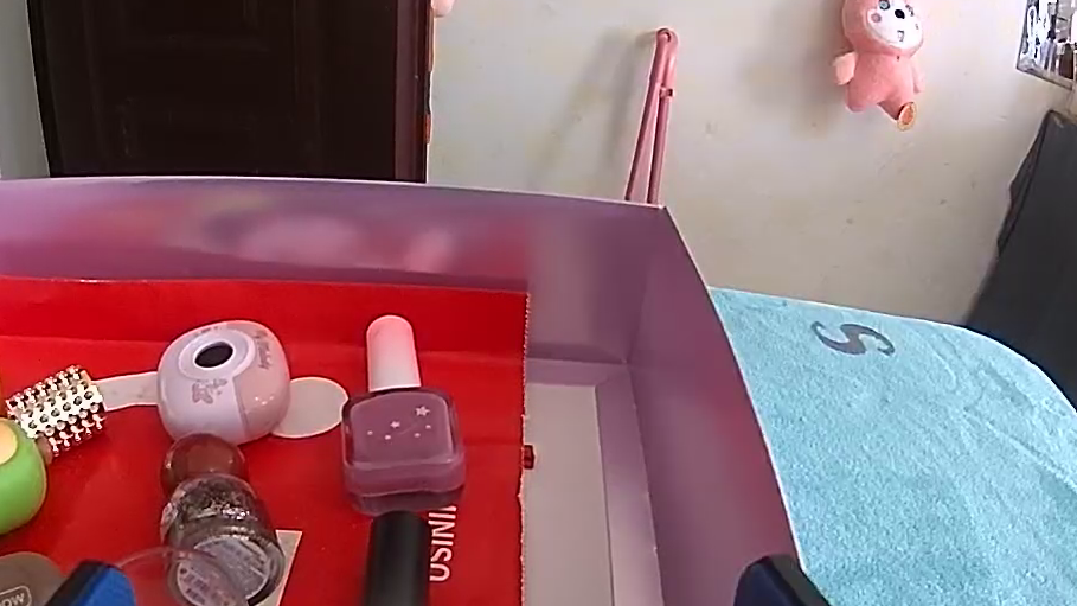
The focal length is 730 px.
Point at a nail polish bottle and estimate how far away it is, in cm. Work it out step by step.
Location: (401, 431)
Edges: (343, 418), (454, 410)
Size in the image = √((454 - 343)² + (418 - 410)²) = 111 px
Physical size ≈ 3.3 cm
Distance = focal length × physical size / size in the image = 730 × 3.3 / 111 = 21.7 cm
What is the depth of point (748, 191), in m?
1.150
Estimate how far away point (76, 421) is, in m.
0.220
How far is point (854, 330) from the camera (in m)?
0.308
